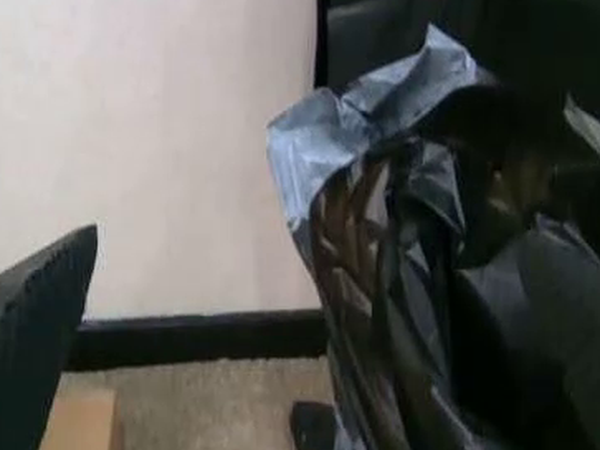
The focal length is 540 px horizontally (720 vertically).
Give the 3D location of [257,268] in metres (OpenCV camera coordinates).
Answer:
(-0.046, 0.037, 0.580)

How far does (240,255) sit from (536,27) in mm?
322

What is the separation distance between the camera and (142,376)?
0.59 m

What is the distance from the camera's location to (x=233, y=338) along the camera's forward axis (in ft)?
2.00

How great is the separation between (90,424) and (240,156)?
23.4 cm

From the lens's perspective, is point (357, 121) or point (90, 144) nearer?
point (357, 121)

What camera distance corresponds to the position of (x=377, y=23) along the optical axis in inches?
17.12

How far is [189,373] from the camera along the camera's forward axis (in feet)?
1.98

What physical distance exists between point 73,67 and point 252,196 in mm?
190

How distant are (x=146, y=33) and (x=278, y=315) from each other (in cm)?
27.6

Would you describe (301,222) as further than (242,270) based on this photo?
No

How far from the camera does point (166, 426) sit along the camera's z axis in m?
0.56

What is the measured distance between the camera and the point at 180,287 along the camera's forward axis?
571 millimetres

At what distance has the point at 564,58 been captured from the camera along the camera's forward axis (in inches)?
19.14

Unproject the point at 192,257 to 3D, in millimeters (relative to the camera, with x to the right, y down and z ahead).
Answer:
(-112, 26, 559)

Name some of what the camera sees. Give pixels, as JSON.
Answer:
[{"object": "bag", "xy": [432, 343]}]

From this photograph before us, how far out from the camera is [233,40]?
47.2cm

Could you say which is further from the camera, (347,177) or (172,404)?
(172,404)
